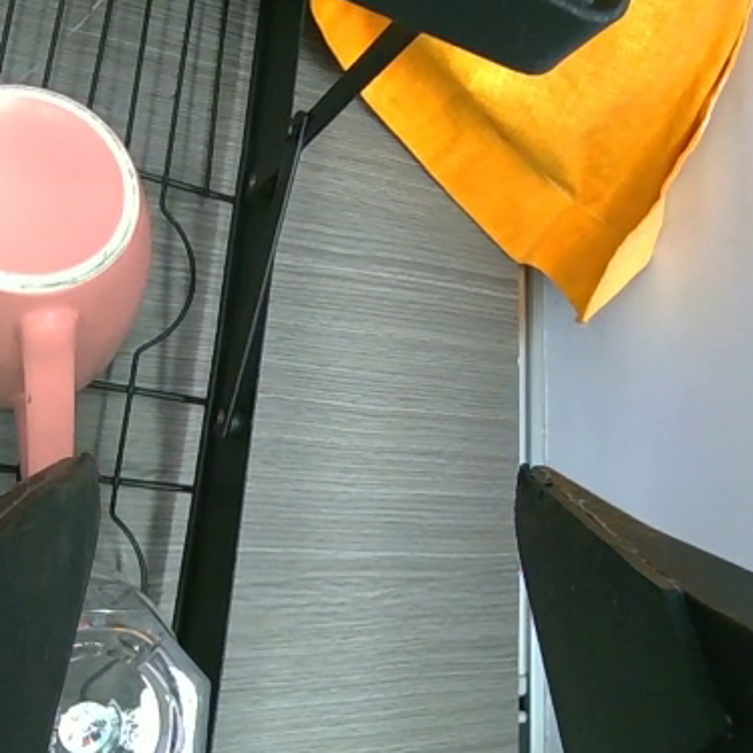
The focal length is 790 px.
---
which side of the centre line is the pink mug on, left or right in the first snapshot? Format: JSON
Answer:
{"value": "left"}
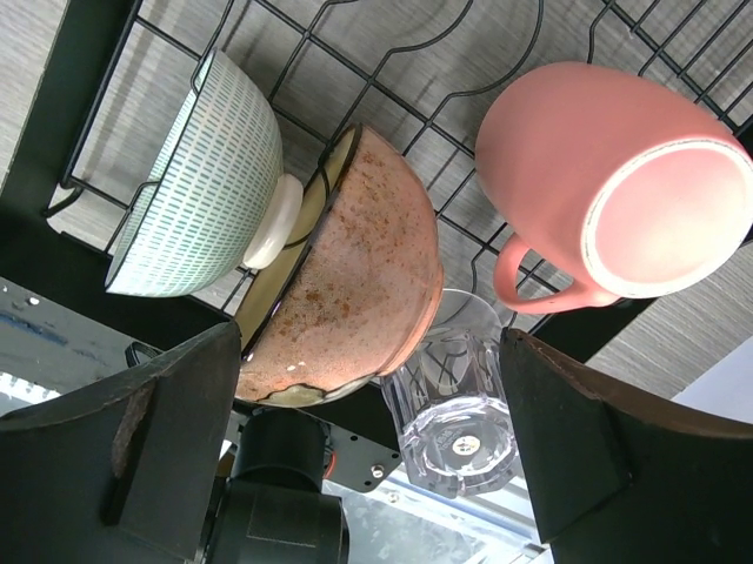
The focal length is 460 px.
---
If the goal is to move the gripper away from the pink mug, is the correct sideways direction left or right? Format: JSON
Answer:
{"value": "left"}
